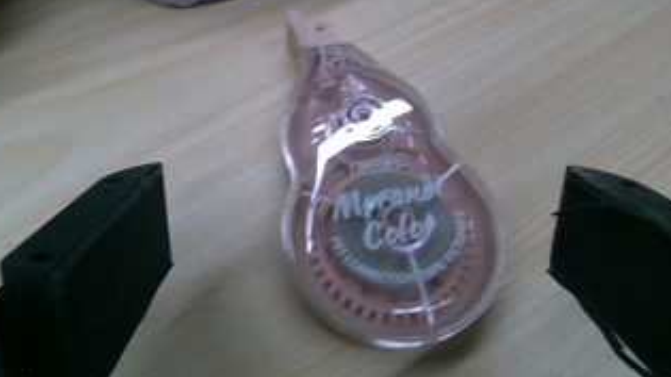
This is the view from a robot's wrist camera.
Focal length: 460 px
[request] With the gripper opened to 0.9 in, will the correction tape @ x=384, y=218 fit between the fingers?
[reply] nope
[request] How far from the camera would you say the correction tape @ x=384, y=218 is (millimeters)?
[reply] 110 mm
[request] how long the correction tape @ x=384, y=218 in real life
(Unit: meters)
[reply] 0.069 m
